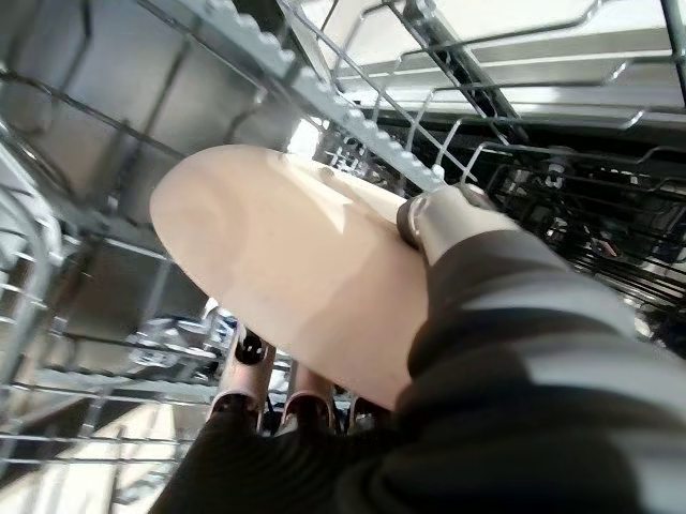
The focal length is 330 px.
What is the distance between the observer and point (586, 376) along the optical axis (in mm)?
46

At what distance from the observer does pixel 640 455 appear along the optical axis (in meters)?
0.04

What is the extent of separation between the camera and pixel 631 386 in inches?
1.76

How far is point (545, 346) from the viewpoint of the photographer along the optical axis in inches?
1.87

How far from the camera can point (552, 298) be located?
0.05m

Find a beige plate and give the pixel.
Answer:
(285,268)

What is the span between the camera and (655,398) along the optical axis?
0.144 ft
